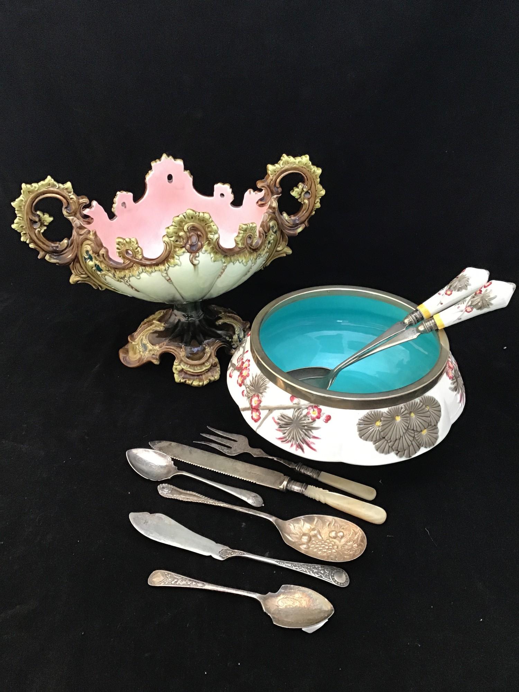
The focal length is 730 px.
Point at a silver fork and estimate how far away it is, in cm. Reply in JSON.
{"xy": [243, 446], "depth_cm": 71.3}
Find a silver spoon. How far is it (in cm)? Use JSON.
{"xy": [405, 333], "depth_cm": 71.6}
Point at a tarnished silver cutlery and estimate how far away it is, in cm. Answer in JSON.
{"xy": [270, 479], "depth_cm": 67.1}
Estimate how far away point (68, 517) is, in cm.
65.7
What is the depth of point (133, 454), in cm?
70.3
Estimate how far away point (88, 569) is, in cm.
61.5
